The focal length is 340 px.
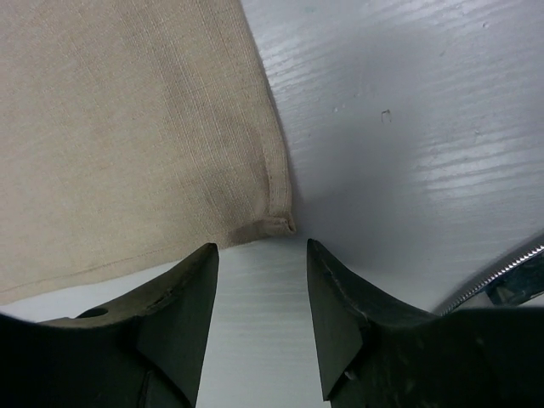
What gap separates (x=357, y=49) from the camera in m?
0.12

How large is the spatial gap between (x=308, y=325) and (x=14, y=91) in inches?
7.38

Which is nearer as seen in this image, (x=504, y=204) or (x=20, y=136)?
(x=504, y=204)

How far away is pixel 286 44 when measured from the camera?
121 mm

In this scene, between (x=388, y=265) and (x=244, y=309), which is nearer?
(x=388, y=265)

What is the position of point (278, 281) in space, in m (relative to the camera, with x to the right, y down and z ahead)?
(0.002, 0.037, 0.164)

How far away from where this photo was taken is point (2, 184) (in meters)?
0.19

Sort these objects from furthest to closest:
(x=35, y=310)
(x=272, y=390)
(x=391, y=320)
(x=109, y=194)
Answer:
1. (x=35, y=310)
2. (x=272, y=390)
3. (x=109, y=194)
4. (x=391, y=320)

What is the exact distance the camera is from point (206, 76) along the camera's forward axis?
5.27 inches

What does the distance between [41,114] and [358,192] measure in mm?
158

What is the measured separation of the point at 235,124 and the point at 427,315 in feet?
0.33

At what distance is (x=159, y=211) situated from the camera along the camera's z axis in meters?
0.17

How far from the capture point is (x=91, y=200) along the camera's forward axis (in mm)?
178

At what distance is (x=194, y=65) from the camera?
133mm

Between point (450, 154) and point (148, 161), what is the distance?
0.13 meters

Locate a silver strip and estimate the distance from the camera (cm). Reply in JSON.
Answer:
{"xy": [502, 274], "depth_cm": 12.9}

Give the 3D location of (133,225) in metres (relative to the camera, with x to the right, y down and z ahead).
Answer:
(-0.074, 0.010, 0.177)

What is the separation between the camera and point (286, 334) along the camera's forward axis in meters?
0.17
